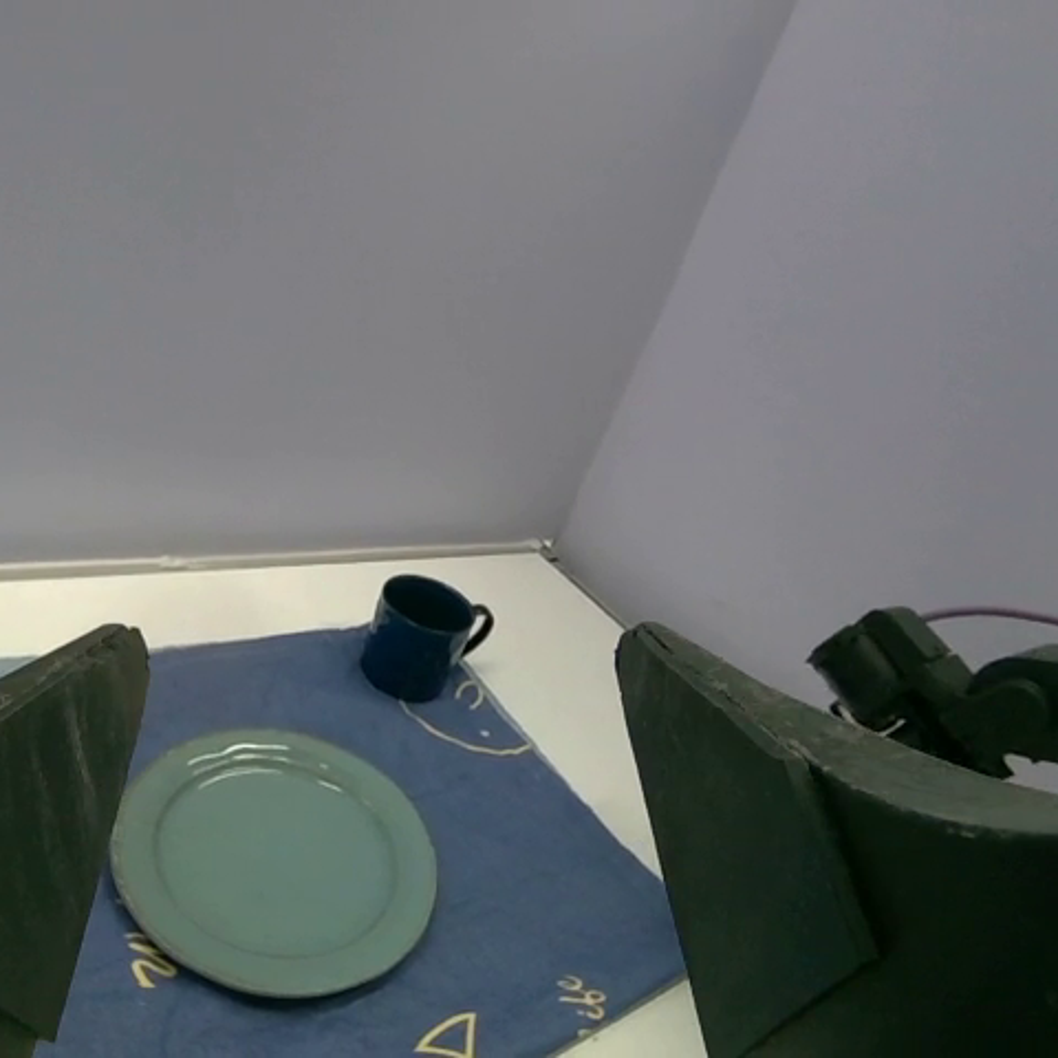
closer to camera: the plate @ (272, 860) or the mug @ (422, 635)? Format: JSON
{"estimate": "plate"}
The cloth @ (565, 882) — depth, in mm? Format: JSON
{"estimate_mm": 643}
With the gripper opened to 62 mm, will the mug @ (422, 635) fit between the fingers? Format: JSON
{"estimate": false}
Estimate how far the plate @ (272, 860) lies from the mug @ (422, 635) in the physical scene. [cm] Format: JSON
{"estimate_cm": 24.0}
